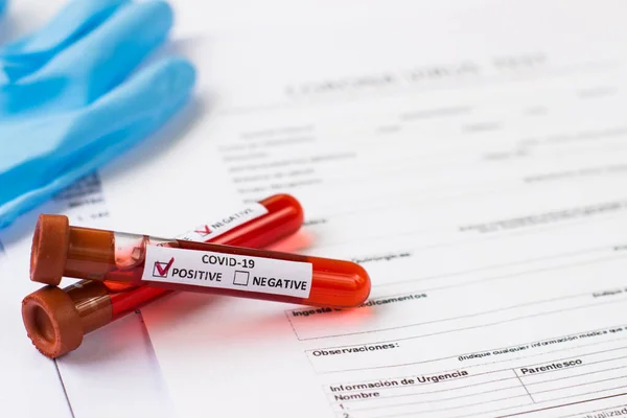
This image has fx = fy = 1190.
depth at the point at (x=61, y=308) ... 29 cm
depth at the white label on test tube near (x=228, y=271) ... 30 cm
depth at the test tube cap near (x=49, y=249) ... 28 cm
depth at the blood test tube near (x=190, y=264) ... 30 cm
depth at the point at (x=563, y=252) ... 36 cm
depth at the point at (x=51, y=82) ... 38 cm
the point at (x=344, y=198) depth from viewpoint ... 37 cm
